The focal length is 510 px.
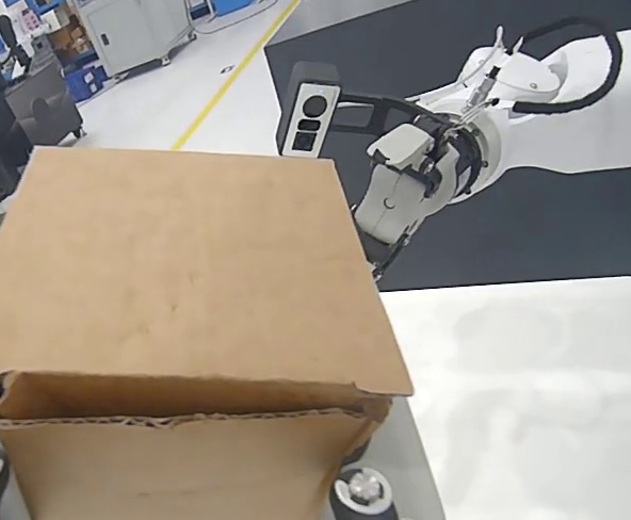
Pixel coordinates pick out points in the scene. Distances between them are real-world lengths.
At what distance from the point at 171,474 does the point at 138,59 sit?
20.898 feet

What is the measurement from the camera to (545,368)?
1.987 feet

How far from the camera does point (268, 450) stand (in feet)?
0.32

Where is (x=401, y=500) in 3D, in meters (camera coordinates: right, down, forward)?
(0.017, 0.044, 0.095)

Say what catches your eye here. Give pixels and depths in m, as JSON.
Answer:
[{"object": "carton", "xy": [178, 344], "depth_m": 0.090}, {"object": "dark counter", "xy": [556, 221], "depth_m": 1.291}]

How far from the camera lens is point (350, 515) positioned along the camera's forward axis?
0.279 ft

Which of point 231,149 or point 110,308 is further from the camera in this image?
point 231,149

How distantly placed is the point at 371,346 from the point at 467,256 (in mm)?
1328

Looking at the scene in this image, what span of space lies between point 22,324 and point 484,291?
0.69 m

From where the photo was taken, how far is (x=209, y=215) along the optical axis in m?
0.12

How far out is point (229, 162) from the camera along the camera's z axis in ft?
0.47

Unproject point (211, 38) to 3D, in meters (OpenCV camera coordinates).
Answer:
(-1.152, -2.449, 6.020)

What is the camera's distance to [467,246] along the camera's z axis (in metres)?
1.37

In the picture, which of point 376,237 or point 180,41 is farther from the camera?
point 180,41

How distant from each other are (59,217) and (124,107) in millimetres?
5400

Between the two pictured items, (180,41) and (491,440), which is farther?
(180,41)

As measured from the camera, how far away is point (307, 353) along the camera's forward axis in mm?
96

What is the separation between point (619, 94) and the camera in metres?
0.44
